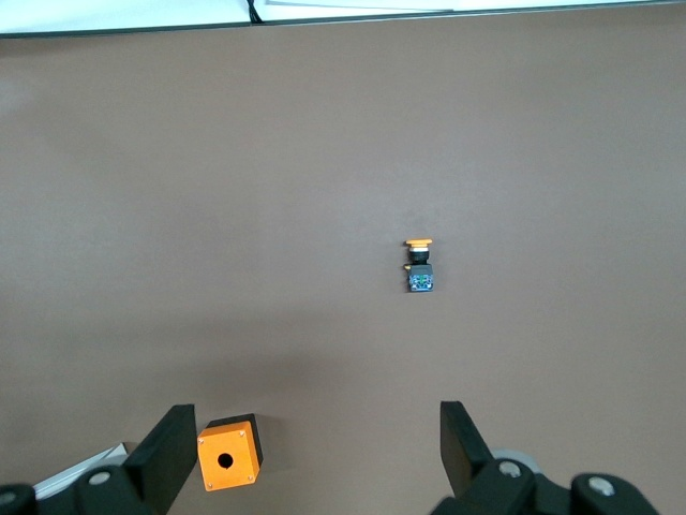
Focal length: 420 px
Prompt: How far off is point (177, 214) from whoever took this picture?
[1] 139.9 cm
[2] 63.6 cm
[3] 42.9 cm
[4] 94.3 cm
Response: 2

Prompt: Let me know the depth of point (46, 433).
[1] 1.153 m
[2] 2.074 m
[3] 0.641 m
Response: 3

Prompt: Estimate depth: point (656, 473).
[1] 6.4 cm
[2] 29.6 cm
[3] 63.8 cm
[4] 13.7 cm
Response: 3

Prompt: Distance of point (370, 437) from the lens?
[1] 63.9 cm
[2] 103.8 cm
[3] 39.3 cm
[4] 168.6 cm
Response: 1

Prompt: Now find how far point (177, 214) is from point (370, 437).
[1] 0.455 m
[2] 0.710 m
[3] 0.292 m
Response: 1

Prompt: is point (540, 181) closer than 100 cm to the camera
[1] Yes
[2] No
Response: 1

